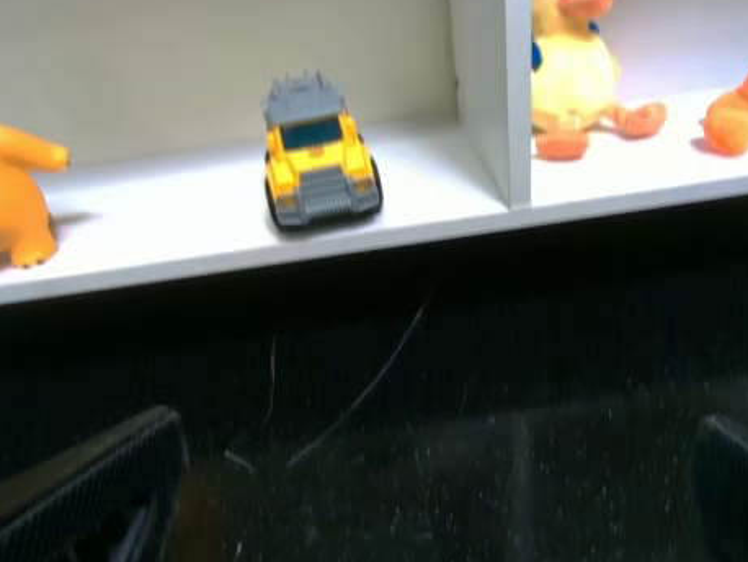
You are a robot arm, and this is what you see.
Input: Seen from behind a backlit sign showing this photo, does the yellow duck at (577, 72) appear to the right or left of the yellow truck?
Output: left
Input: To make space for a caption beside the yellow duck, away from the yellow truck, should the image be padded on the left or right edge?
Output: right
